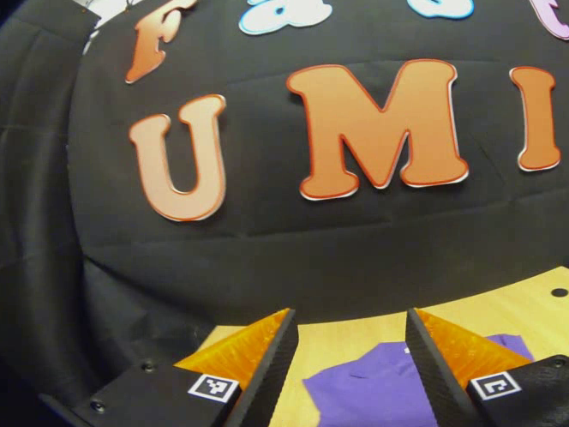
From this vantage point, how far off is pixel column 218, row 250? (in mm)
732 mm or so.

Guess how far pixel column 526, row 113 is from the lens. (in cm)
Maybe 44.6 cm.

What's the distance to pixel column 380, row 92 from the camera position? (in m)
0.516 m.

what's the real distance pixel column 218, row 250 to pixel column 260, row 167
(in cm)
Just about 28.1 cm.

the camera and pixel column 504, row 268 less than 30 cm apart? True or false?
false

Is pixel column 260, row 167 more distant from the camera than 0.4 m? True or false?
true

